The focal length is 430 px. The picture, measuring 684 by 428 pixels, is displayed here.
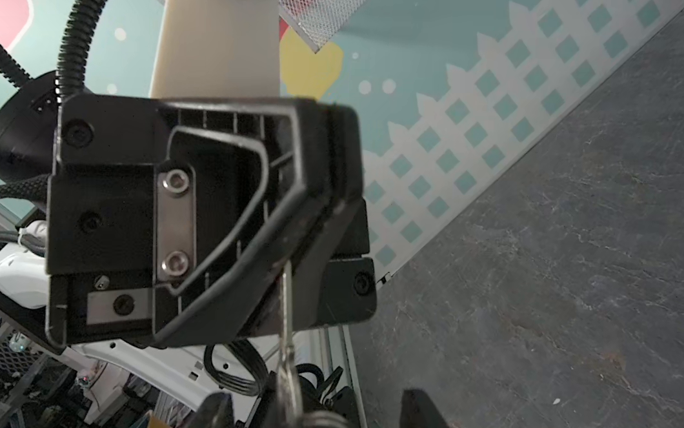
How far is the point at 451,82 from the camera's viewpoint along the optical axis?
672 mm

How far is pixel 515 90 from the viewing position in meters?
0.689

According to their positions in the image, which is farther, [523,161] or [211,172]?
[523,161]

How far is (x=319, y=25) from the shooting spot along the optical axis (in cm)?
47.9

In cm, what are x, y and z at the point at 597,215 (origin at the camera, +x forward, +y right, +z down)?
(49.2, 27.7, -0.2)

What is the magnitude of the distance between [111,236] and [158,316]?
1.21 inches

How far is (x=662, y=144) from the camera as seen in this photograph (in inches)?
19.18

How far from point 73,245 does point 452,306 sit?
0.504 m

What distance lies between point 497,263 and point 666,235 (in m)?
0.175

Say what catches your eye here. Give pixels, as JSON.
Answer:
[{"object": "key", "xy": [287, 314]}]

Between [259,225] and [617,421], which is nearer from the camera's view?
[259,225]

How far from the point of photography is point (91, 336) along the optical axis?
4.88 inches

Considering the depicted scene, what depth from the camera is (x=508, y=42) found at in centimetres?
65.9

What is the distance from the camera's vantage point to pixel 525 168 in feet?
2.057

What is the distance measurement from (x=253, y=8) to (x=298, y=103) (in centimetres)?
9.4

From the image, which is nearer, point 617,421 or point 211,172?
point 211,172

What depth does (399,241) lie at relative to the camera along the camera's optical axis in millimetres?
767

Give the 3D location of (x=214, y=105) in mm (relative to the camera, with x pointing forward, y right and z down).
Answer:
(96, -29, -24)
